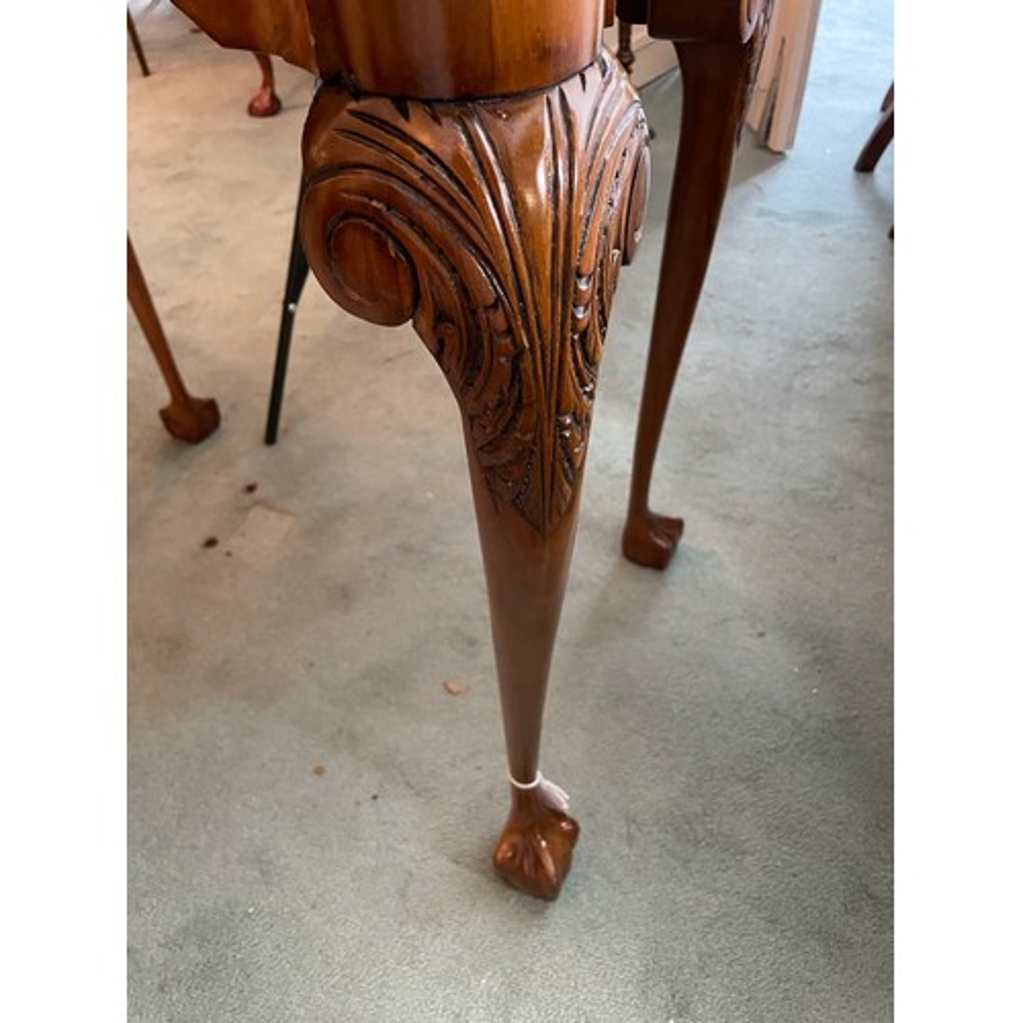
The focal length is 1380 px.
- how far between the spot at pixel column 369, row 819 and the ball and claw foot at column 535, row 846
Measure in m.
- Approximately 0.177 m
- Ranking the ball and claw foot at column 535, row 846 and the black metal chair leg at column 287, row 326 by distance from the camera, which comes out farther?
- The black metal chair leg
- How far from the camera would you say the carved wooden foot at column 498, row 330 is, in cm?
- Approximately 83.7 cm
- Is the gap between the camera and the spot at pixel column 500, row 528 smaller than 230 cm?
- Yep
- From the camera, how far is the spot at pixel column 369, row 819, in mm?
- Approximately 1300 mm
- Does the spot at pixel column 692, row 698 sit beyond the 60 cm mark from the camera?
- Yep
